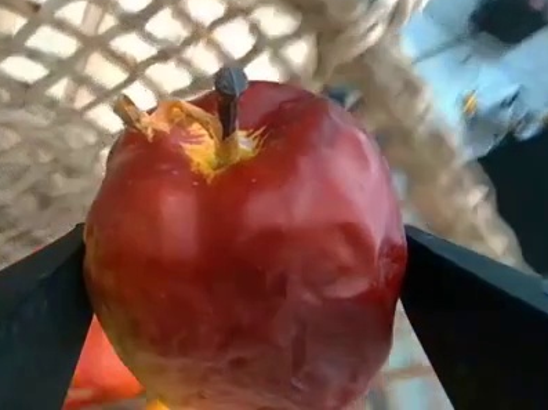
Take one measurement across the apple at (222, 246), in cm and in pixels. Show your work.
Real size ≈ 6.3 cm
Edge pixels: (84, 231), (405, 267)
Apparent size = √((405 − 84)² + (267 − 231)²) = 323 px
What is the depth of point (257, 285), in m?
0.08
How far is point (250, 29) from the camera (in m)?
0.19
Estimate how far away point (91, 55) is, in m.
0.22
